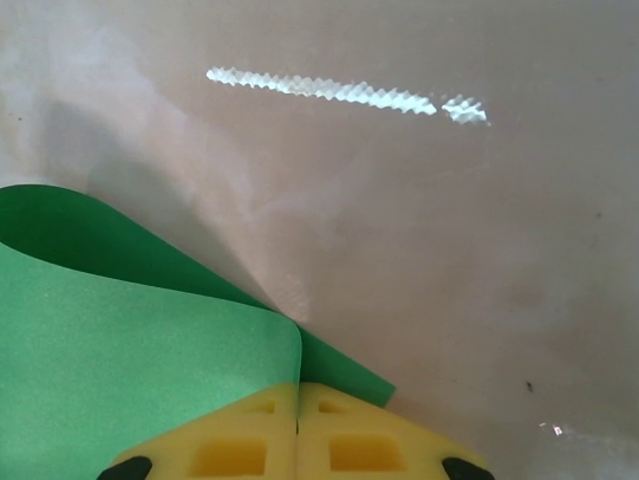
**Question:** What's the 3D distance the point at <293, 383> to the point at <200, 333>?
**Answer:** 2.0 cm

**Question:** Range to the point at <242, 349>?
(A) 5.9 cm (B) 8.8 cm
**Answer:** B

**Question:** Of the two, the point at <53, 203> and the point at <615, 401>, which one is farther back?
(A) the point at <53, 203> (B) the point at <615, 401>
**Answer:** A

